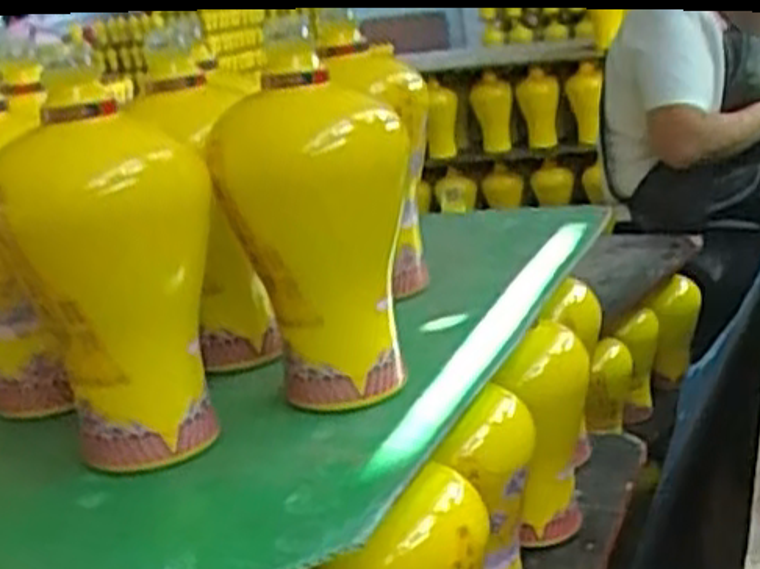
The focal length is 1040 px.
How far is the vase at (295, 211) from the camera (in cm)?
51.9
